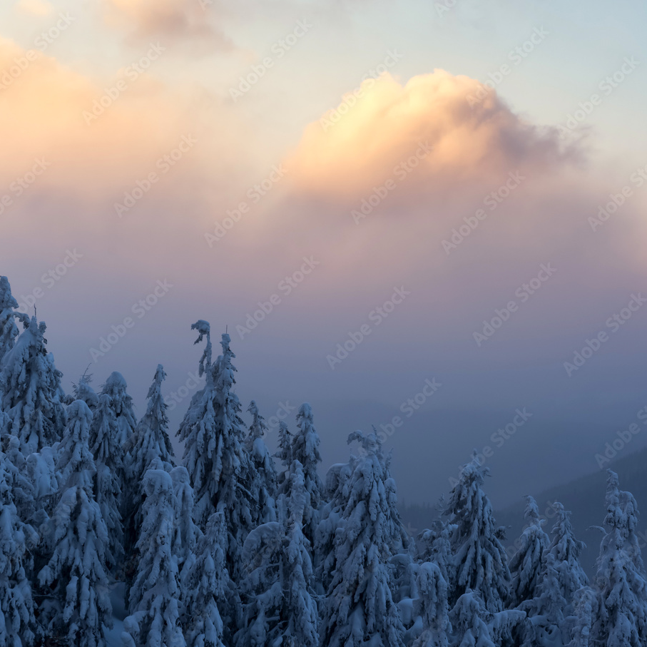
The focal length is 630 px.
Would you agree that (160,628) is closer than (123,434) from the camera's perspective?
Yes

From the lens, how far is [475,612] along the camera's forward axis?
70.0ft

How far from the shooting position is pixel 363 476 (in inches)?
889

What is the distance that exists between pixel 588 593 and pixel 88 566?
56.8 feet

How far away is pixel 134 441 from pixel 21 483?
879 centimetres

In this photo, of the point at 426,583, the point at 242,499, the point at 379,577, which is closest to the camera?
the point at 426,583

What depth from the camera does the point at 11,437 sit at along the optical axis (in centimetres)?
2029

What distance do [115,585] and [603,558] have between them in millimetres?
19099

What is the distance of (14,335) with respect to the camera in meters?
34.5

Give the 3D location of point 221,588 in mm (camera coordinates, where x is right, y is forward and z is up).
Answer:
(-3359, 20809, -8740)

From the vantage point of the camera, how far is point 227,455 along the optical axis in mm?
28446

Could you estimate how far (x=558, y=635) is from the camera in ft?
89.3

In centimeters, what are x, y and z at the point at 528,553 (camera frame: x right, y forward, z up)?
(988, 3083, -1114)

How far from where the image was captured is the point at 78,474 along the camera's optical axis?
2112cm

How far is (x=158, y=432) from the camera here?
29.6 meters

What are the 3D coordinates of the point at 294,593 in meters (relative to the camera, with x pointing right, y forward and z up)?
(-0.99, 21.45, -9.16)

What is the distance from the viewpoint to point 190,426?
93.2 feet

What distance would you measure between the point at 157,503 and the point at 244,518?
1001 centimetres

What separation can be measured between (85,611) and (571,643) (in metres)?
17.1

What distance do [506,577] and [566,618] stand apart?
11.3ft

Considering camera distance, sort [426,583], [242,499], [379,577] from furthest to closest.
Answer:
[242,499], [379,577], [426,583]

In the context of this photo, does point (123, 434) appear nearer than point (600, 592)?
No

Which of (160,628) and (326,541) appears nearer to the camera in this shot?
(160,628)
